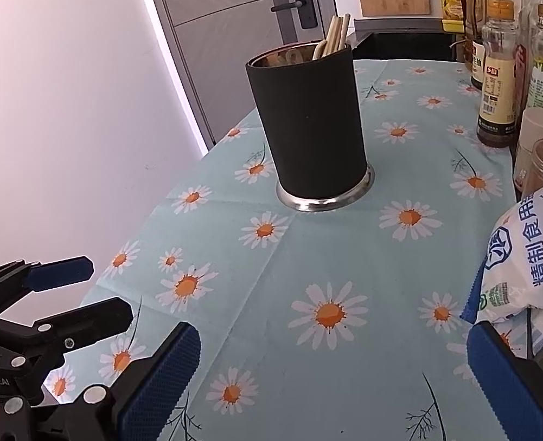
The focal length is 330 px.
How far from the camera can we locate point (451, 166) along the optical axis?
1.175 ft

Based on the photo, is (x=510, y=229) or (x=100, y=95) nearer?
(x=510, y=229)

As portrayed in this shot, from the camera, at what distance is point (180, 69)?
1648 millimetres

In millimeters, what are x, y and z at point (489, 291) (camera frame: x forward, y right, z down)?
(209, 163, 54)

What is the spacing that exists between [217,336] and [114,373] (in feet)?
0.397

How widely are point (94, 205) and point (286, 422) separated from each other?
4.990 ft

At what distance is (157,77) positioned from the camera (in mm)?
1605

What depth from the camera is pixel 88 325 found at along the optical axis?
13.6 cm

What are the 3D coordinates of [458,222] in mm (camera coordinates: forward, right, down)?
(291, 183, 1)

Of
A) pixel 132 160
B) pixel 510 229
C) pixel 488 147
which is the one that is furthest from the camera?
pixel 132 160

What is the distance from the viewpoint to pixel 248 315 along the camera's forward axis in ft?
0.948

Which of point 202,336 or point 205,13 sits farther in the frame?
point 205,13

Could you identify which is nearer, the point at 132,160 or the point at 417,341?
the point at 417,341

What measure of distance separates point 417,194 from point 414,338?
175 millimetres

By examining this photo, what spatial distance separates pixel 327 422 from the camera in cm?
19.9

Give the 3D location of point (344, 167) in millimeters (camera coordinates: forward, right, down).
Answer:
(343, 76, -57)

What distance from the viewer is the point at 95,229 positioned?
145.5 centimetres

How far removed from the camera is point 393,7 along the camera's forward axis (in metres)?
0.978

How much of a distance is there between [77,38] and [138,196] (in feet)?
2.892

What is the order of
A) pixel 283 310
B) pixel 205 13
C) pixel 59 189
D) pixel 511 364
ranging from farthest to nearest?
1. pixel 205 13
2. pixel 59 189
3. pixel 283 310
4. pixel 511 364

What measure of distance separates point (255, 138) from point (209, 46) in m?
1.235

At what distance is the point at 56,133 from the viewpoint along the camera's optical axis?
1.202 m

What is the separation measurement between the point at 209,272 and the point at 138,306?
0.299 ft
